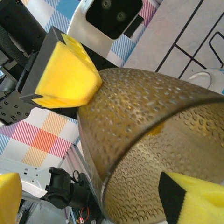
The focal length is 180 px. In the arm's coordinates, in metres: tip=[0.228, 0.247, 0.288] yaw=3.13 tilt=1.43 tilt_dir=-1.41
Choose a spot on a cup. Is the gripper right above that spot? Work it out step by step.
Cup: at (150, 140)
Where the gripper would land: (120, 194)
Error right in the image ≈ 0.021 m
Error up in the image ≈ 0.032 m
Image right, in the arm's axes = (cos(yaw), sin(yaw)) = (cos(3.13), sin(3.13)) = (-1.000, 0.012)
Image up, in the arm's axes = (-sin(yaw), cos(yaw)) = (-0.012, -1.000)
Move = error right * image right + error up * image up = 0.021 * (-1.000, 0.012) + 0.032 * (-0.012, -1.000) = (-0.021, -0.032) m
New position = tip + move = (0.228, 0.247) + (-0.021, -0.032) = (0.207, 0.215) m
Length of the move = sqrt((-0.021)^2 + (-0.032)^2) = 0.038 m
Lined up (within 0.02 m)? 0.038 >= 0.02, so no
